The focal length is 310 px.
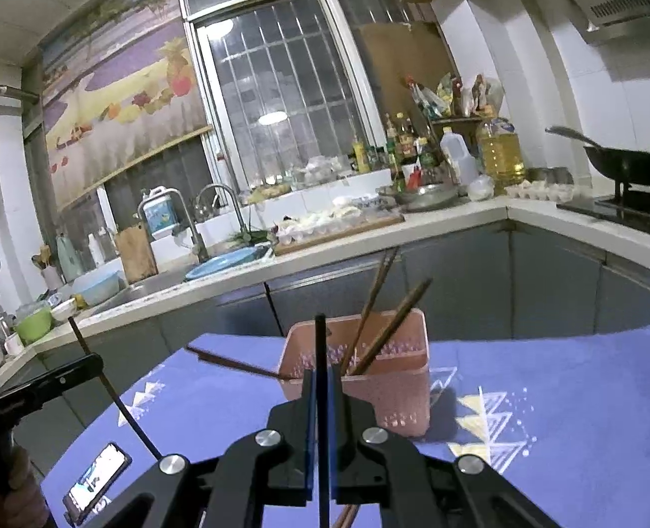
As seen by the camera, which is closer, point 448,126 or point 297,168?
point 448,126

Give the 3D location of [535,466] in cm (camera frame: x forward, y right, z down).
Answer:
(20.4, 21.7, 19.5)

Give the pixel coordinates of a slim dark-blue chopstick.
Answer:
(320, 339)

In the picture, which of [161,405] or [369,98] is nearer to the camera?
[161,405]

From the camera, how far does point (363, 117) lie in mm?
1318

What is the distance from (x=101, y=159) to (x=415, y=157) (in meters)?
1.567

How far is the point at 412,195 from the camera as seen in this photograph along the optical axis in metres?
0.996

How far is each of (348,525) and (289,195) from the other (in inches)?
48.11

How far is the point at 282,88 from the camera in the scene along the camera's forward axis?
1.396 meters

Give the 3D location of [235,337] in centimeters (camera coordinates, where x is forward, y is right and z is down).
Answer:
(69.0, -21.2, 17.0)

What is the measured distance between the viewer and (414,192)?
1.025m

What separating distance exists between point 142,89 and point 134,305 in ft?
3.700

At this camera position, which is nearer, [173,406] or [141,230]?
[173,406]

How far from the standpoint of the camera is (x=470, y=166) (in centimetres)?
103.8

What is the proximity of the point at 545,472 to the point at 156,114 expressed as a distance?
1747 mm

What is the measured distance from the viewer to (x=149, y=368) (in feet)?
2.884

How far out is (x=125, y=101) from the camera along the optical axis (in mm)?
1176

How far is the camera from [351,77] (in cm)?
126.9
